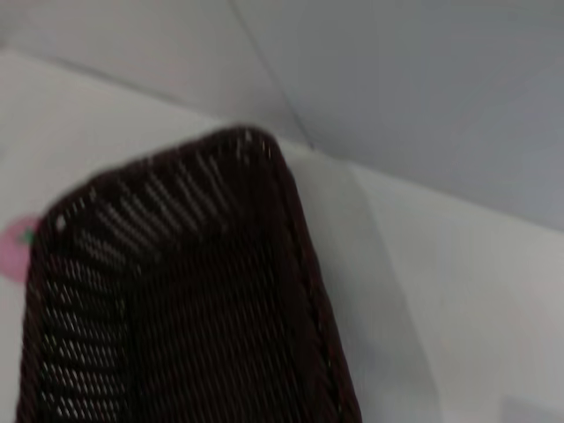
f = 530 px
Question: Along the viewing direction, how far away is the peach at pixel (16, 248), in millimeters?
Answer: 518

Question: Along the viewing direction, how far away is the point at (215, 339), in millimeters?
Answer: 433

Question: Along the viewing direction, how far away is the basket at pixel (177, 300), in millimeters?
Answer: 464

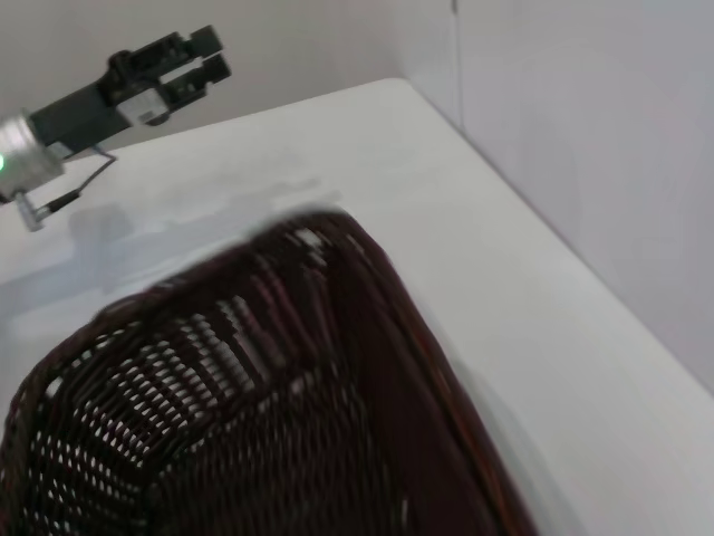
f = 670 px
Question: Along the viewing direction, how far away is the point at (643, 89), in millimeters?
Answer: 403

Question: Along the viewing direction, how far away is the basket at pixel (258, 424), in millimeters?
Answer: 442

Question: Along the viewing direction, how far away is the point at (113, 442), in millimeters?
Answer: 416

